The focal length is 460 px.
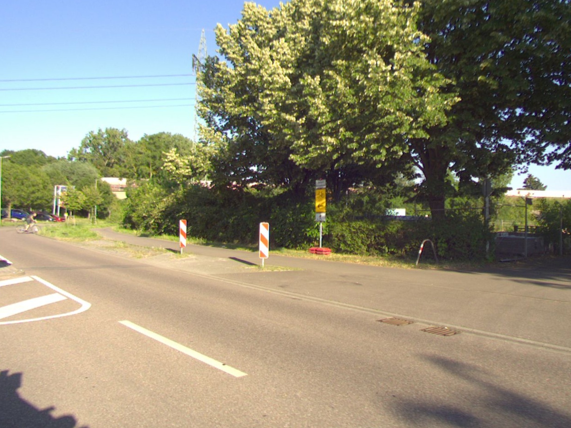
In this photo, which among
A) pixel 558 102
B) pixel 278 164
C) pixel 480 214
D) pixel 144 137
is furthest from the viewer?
pixel 144 137

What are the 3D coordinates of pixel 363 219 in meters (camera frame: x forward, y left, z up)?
(17.59, -3.05, -0.18)

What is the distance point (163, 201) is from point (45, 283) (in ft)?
80.2

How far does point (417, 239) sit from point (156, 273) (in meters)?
8.44

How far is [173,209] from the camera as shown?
30.2 m

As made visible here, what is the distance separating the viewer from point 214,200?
2723cm

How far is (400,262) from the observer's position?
576 inches

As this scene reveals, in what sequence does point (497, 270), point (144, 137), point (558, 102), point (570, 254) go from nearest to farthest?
point (497, 270), point (558, 102), point (570, 254), point (144, 137)

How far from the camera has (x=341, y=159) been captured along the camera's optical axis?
13.3 metres

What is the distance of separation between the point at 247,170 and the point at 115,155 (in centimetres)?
5644

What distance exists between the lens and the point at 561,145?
1653 cm

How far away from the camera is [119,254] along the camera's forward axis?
1873 centimetres

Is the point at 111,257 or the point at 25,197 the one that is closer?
the point at 111,257

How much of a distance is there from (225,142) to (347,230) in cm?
858

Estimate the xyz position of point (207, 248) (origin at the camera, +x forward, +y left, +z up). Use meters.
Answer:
(20.92, 3.47, -1.50)

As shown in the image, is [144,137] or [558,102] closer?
[558,102]

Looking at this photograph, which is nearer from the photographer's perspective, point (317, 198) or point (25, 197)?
point (317, 198)

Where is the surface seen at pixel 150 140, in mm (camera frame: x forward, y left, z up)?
(71822, 20381, 10921)

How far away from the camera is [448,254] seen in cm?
1452

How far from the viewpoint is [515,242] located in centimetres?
1754

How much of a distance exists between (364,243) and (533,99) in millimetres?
7808

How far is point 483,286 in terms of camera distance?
9.79 metres

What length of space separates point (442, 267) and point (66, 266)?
35.9ft
